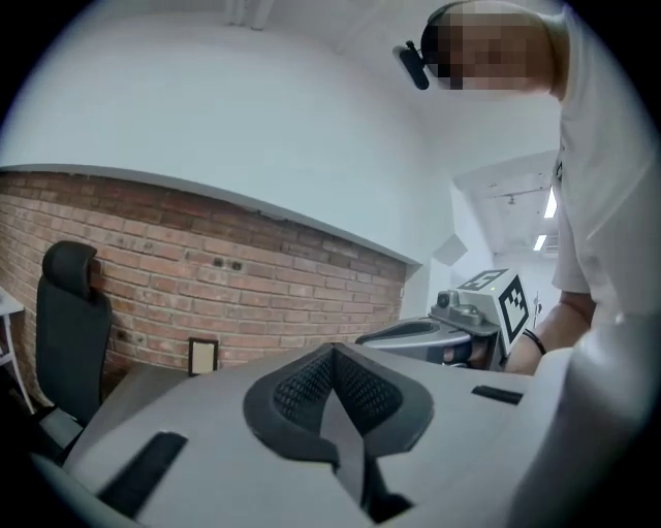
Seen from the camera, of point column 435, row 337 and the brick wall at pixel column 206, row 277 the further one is the brick wall at pixel column 206, row 277.
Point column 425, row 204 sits 1.034 meters from the camera.
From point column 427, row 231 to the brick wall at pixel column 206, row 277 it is 1.295 meters.
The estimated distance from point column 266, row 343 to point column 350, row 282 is 0.509 meters.
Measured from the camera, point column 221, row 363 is 0.490 meters away.
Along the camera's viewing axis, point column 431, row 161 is 1.130 meters out.
